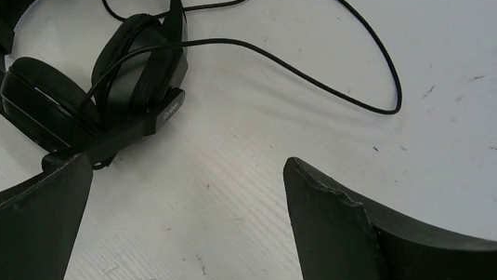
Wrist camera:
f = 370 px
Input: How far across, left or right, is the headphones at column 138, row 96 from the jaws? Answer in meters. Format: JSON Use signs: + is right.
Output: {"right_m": -0.036}
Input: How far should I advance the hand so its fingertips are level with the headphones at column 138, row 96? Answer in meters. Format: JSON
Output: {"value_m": 0.084}
